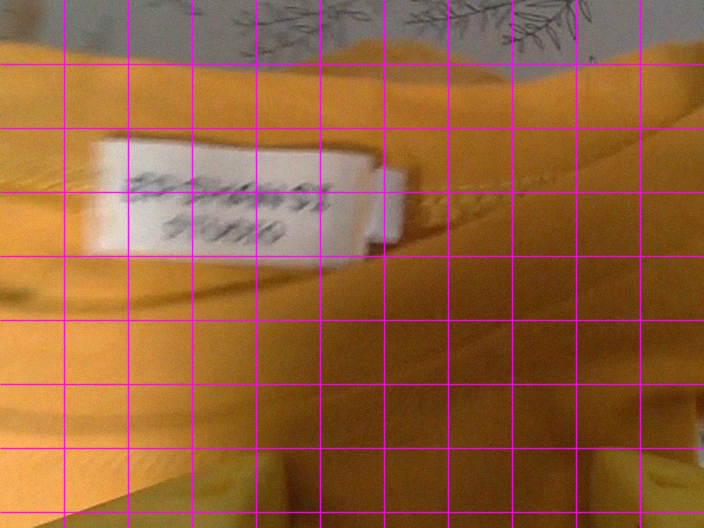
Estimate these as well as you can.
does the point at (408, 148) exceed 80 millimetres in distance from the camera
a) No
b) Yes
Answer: b
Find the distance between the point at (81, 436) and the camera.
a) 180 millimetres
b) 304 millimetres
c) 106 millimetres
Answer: c
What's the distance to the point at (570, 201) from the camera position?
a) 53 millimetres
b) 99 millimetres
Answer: b
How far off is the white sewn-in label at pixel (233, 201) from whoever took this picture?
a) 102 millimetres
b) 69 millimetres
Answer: a
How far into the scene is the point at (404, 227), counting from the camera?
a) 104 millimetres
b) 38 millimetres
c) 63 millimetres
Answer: a
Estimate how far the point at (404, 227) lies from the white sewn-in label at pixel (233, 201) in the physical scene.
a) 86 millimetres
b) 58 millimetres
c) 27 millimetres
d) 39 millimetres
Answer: c
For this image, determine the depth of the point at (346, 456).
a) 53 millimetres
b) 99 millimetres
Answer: b
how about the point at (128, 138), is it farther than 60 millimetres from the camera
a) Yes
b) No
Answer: a
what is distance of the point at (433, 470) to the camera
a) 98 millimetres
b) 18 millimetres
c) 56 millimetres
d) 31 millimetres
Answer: a
